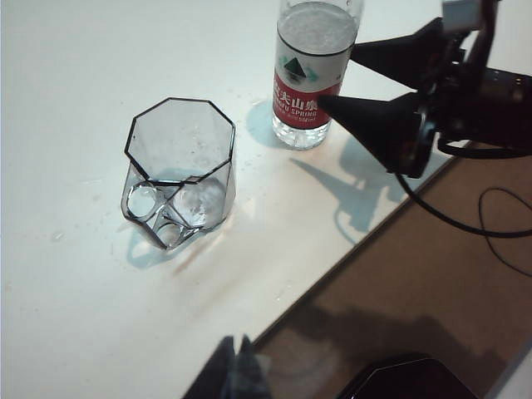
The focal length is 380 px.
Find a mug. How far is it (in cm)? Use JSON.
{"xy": [179, 171], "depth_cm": 37.9}
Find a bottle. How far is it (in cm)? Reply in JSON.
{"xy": [307, 79], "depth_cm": 32.4}
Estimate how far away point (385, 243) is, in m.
0.372
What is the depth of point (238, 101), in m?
0.434
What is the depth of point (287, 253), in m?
0.351
